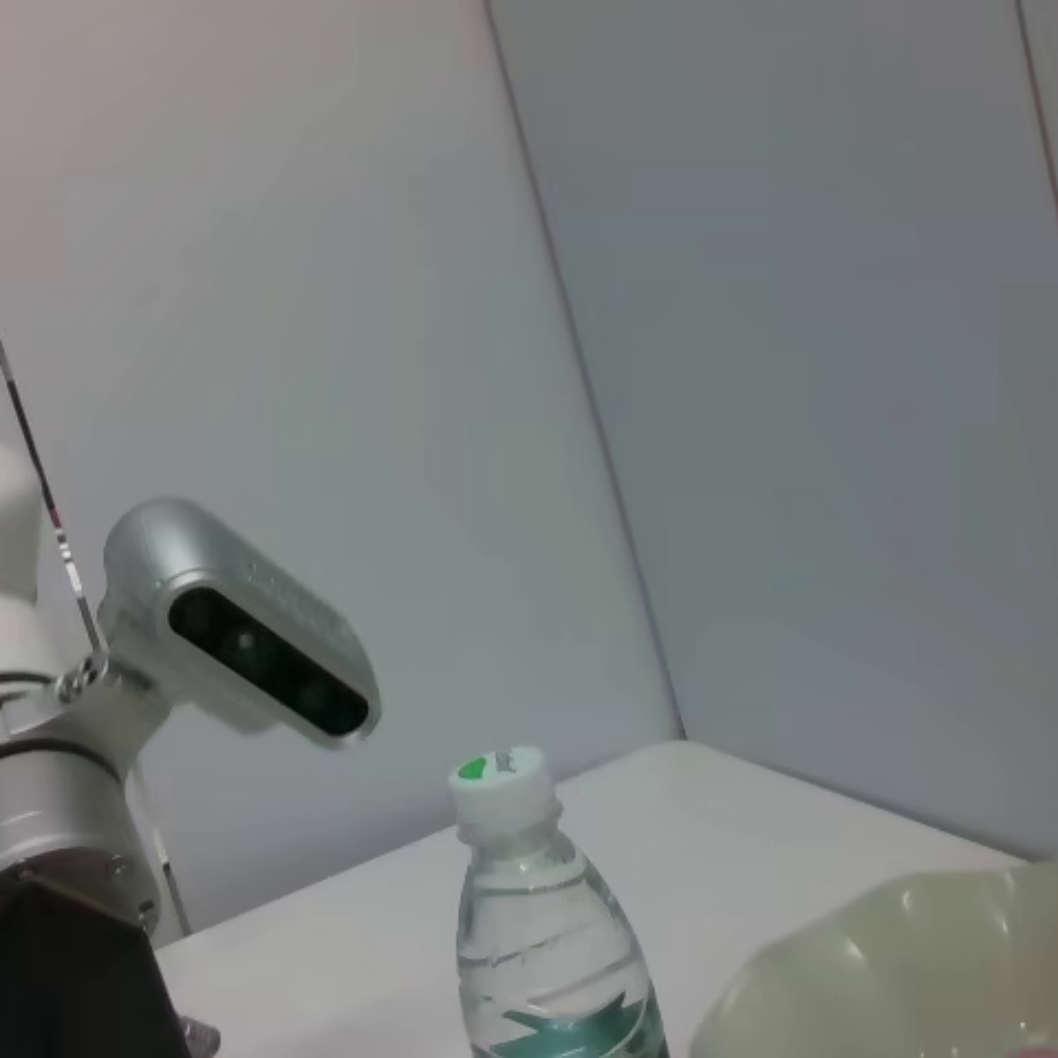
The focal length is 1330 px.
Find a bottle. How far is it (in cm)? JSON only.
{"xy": [541, 937], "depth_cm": 39.6}
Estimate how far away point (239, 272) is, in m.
0.827
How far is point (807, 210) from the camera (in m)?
0.633
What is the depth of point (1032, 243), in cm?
52.2
